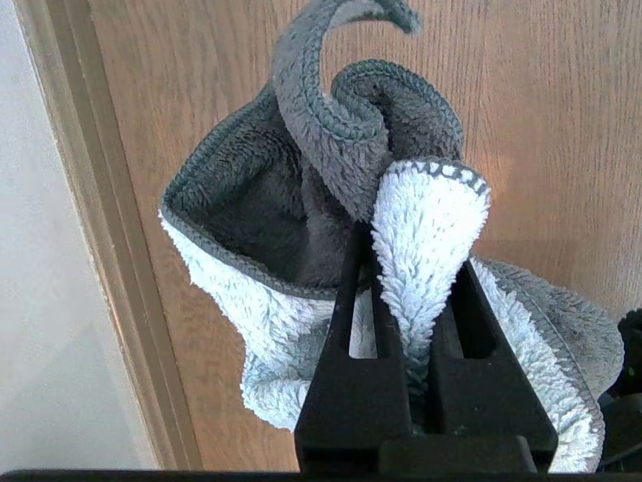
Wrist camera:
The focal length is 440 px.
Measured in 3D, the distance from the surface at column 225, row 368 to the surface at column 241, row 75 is 37.1 cm.
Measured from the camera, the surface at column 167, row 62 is 44.4 cm away.
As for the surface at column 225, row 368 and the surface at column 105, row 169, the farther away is the surface at column 225, row 368.
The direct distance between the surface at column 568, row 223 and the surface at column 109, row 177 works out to 49.6 cm.
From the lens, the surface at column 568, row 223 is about 47.4 cm away.
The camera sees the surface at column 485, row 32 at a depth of 40.6 cm.
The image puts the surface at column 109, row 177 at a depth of 45.8 cm.
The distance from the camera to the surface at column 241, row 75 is 44.3 cm.
